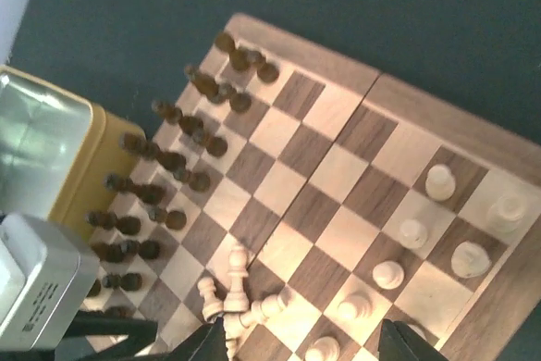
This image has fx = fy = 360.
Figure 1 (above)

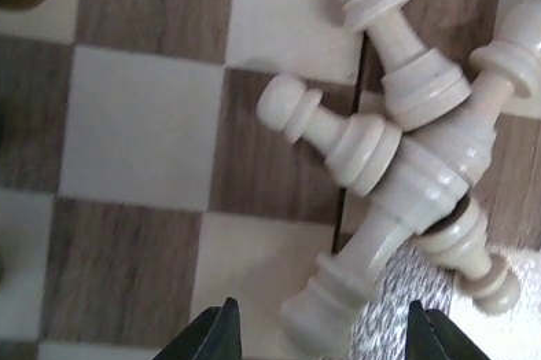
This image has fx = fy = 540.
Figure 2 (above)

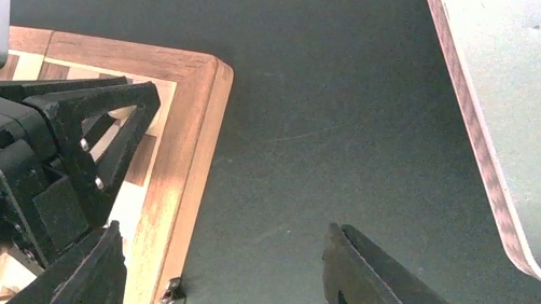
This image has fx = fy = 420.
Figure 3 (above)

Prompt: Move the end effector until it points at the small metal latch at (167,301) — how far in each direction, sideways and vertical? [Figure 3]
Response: Move 2.9 centimetres left and 12.9 centimetres down to align with the small metal latch at (167,301).

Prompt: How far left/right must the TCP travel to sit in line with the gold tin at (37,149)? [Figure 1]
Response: Roughly 29.7 centimetres left.

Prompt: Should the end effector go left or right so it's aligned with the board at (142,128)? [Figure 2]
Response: For the board at (142,128), it's left.

